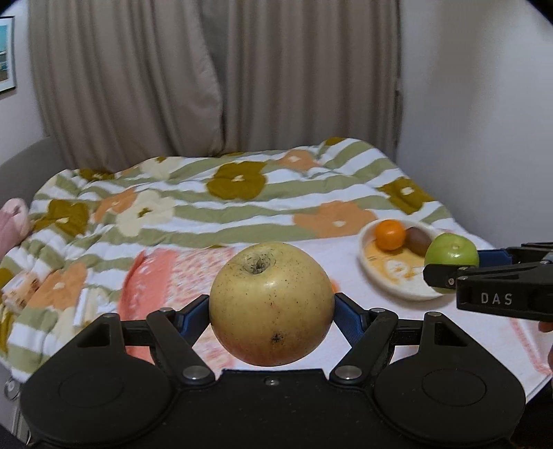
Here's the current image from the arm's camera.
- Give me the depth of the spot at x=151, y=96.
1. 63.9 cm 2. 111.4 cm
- 2. 111.4 cm
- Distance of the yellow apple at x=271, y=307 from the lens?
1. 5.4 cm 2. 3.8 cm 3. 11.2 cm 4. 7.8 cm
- 3. 11.2 cm
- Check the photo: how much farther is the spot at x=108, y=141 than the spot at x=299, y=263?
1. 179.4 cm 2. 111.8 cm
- 2. 111.8 cm
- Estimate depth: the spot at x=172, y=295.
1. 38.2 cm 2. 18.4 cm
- 1. 38.2 cm
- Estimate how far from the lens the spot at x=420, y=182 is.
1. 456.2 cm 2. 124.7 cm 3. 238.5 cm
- 2. 124.7 cm
